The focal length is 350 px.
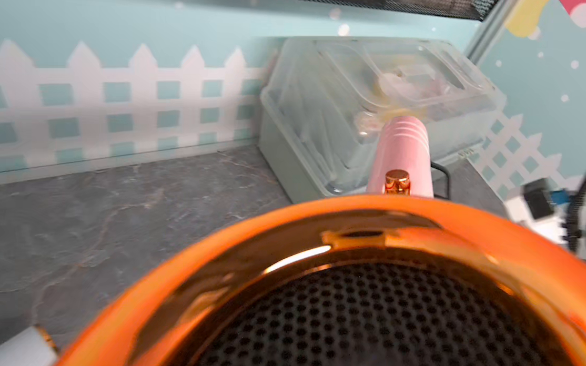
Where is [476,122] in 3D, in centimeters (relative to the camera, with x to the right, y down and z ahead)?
(34.2, -10.5, 59.7)

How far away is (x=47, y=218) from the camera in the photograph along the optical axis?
49.4cm

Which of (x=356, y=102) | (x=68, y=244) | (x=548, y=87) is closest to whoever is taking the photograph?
(x=356, y=102)

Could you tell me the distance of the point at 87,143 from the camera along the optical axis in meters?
0.565

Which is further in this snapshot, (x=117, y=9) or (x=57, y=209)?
(x=57, y=209)

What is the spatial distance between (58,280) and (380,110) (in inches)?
15.99

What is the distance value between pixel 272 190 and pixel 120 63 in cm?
25.5

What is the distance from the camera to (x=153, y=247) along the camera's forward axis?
0.499 metres

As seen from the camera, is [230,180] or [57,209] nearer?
[57,209]

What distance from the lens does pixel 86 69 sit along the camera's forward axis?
48.9 cm

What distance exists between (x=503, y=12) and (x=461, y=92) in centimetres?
32.1

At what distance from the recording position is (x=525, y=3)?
26.53 inches

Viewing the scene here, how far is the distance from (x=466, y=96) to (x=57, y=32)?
1.819ft

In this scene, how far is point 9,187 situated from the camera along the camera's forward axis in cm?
50.7

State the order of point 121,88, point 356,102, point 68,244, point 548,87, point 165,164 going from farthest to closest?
point 548,87 → point 165,164 → point 121,88 → point 68,244 → point 356,102

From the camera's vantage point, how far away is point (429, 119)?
504 mm

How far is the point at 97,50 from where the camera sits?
0.477m

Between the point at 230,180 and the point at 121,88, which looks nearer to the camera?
the point at 121,88

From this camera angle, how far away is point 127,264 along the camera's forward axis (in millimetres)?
479

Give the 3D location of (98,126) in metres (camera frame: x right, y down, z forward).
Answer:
(-0.254, -0.072, 0.553)

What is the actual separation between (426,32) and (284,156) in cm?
40.9

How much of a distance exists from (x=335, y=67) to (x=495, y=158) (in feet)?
1.823

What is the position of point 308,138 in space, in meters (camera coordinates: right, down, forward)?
(0.027, -0.059, 0.497)
